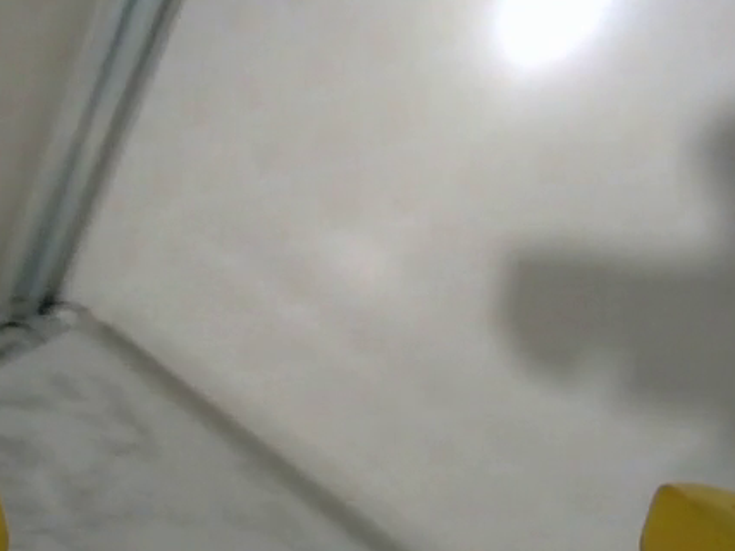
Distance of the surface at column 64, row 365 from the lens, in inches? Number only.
18.9
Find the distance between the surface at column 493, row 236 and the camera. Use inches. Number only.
17.4
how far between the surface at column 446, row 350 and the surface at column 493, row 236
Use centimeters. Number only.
8.7
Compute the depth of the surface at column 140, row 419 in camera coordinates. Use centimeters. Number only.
47.9
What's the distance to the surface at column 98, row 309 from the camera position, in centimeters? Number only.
56.1
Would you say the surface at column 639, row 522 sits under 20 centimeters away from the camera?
no
